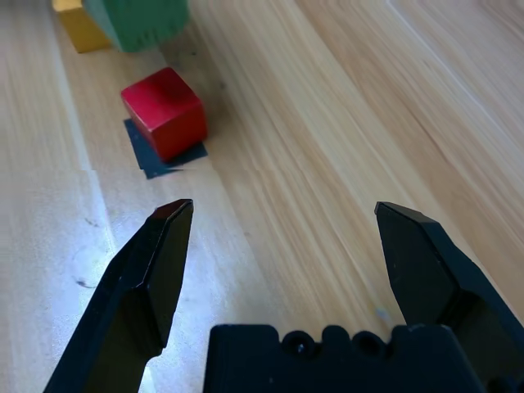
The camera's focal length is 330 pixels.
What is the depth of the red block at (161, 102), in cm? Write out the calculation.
Physical size: about 5.3 cm
Edge pixels: (146, 77), (189, 147)
Size in the image = sqrt((189 - 146)^2 + (147 - 77)^2) = 82 px
Depth = focal length * physical size / size in the image = 330 * 5.3 / 82 = 21.3 cm
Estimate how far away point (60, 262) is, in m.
0.200
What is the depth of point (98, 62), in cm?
27.6
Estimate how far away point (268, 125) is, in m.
0.253
